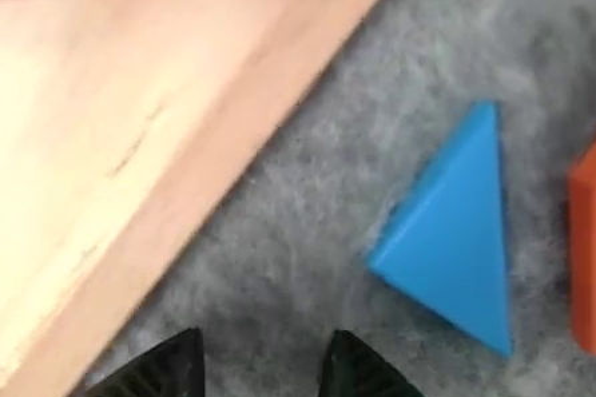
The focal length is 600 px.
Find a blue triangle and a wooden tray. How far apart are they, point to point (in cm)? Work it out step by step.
Blue triangle: pixel (438, 251), depth ≈ 10.7 cm
Wooden tray: pixel (19, 154), depth ≈ 10.5 cm
Offset in the image plane ≈ 7.6 cm
Depth offset = 10.7 - 10.5 = 0.2 cm
Straight-line distance = √(offset in the image plane² + depth offset²) = √(7.6² + 0.2²) = 7.6 cm
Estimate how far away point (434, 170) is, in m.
0.10
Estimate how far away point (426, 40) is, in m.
0.10
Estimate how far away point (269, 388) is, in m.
0.12
